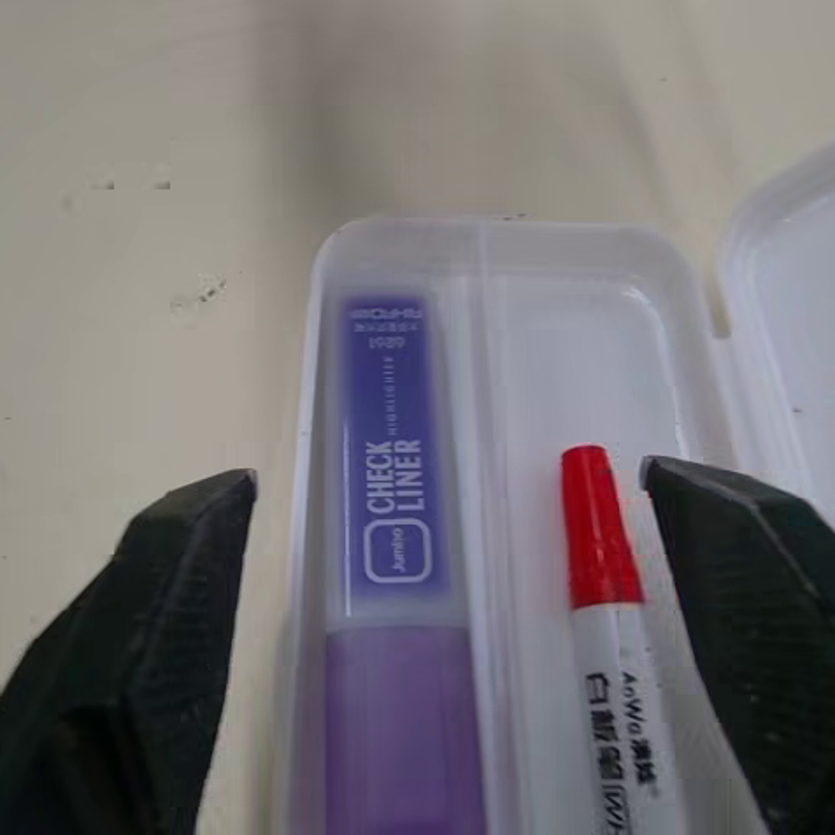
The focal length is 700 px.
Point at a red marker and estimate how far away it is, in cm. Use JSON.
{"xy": [637, 786], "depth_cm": 11.8}
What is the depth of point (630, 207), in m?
0.188
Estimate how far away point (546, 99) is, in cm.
20.6
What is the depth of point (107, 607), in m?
0.066
